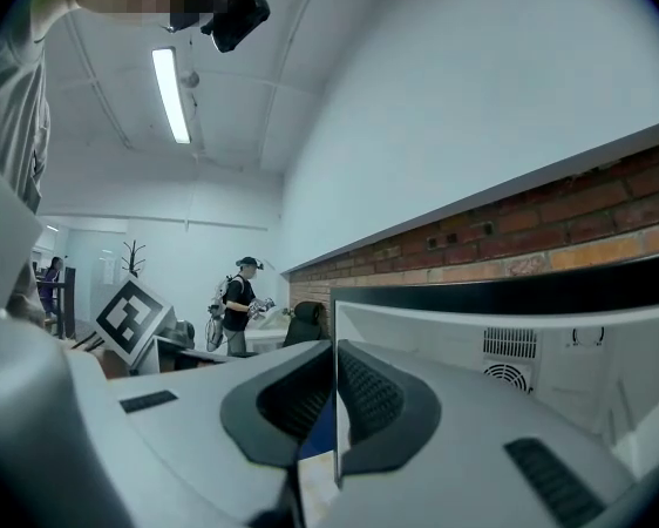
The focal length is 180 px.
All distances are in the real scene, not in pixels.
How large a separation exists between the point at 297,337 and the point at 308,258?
0.645 meters

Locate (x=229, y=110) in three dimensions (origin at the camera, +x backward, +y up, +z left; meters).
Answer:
(-1.570, 1.851, 1.248)

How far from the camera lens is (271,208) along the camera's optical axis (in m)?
2.784

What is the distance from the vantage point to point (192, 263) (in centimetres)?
221.4

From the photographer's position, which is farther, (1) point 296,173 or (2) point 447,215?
(1) point 296,173

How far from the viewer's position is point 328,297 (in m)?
1.327

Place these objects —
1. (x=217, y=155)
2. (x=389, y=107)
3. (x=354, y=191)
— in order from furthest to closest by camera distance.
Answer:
(x=217, y=155) → (x=354, y=191) → (x=389, y=107)

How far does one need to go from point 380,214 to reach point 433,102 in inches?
16.22

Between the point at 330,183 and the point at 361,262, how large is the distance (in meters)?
0.534

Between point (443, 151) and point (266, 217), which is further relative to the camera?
point (266, 217)

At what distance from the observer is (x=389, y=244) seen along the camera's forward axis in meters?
0.755

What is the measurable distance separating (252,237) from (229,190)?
0.874 m

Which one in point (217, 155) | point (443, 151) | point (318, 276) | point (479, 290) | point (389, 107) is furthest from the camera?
point (217, 155)

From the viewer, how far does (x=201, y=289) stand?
2230 millimetres

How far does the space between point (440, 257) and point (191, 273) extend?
2.877 meters

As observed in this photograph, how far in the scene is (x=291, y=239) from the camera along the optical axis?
6.460ft

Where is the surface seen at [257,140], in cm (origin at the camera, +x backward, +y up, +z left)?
(-213.9, 178.1, 106.1)

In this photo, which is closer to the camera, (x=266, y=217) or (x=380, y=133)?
(x=380, y=133)

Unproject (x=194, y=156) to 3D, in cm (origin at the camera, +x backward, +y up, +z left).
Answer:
(-204.7, 159.6, 207.3)

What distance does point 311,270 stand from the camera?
1.728 metres

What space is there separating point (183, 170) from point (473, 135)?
11.496 feet

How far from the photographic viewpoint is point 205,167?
7.678 ft

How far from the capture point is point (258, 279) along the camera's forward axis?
259.6 centimetres
